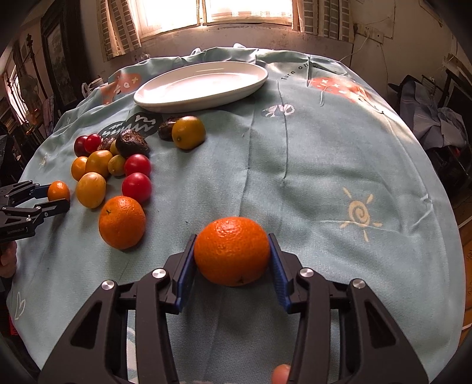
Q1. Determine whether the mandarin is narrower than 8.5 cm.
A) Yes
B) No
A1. A)

